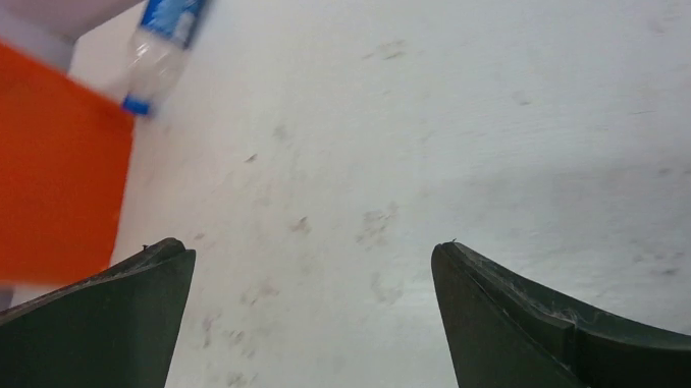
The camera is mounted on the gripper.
For alignment with the orange bin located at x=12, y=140, would you move the gripper left or right? Reply in plain English.
Pretty sure it's left.

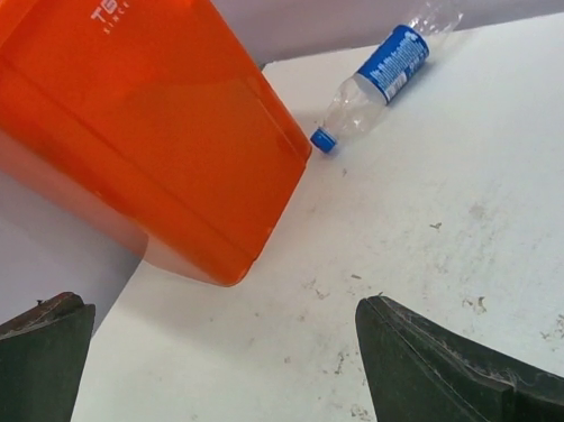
For alignment with the orange bin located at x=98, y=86, would you move the gripper left or right? Reply in plain English.
Pretty sure it's left.

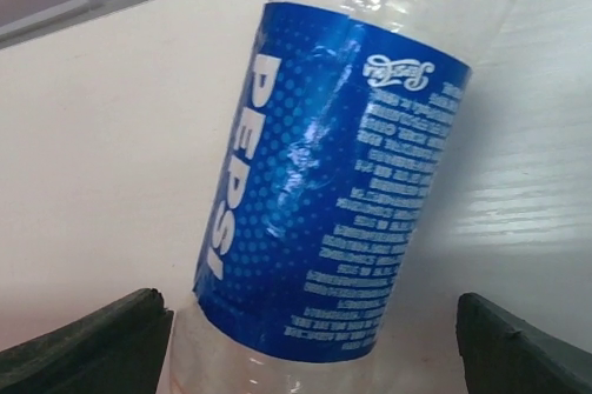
For alignment with the bottle located at x=379, y=22, would you move the gripper left or right? Reply in plain English.
Pretty sure it's right.

